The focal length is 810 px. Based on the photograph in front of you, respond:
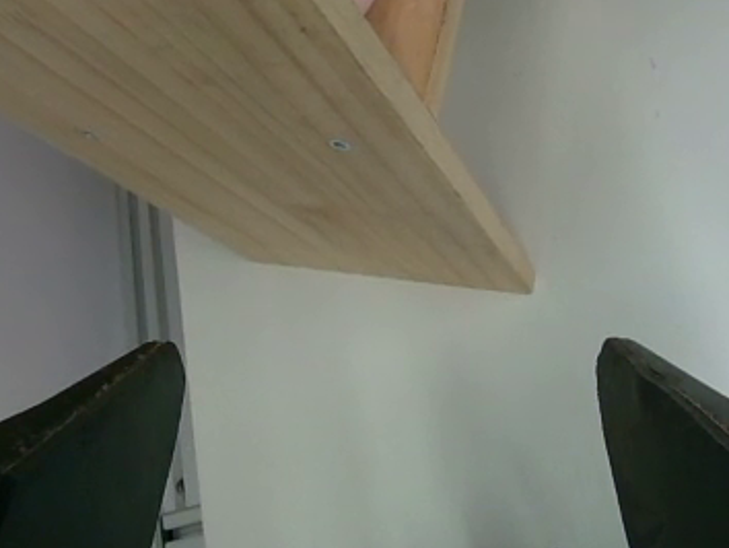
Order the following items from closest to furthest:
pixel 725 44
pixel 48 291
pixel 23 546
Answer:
pixel 23 546 → pixel 725 44 → pixel 48 291

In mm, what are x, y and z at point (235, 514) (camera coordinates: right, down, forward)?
(-81, 152, 514)

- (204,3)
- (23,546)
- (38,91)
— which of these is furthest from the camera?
(38,91)

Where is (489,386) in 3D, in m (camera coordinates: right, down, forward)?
(0.074, 0.066, 0.475)

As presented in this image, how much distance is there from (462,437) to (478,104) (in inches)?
8.52

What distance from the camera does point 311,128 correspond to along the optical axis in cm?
30.2

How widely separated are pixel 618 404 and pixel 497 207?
37.9 centimetres

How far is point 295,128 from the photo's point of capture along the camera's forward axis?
1.002ft

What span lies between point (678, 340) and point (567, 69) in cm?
18.8

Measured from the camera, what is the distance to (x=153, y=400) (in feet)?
0.435

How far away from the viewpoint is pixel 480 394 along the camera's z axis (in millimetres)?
475

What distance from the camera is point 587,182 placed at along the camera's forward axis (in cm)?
48.6

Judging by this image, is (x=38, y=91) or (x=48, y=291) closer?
(x=38, y=91)

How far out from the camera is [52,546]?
0.095 metres

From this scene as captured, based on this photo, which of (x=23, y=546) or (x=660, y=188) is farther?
(x=660, y=188)

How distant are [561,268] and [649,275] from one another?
0.051 m

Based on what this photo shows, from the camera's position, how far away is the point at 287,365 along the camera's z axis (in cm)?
52.8

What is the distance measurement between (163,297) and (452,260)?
260mm

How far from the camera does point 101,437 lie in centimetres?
11.0

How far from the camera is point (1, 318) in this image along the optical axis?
518 mm

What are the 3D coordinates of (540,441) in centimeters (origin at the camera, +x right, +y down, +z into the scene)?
(10.0, 9.5, 45.5)

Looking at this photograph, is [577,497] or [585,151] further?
[585,151]

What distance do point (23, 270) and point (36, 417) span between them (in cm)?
48.1
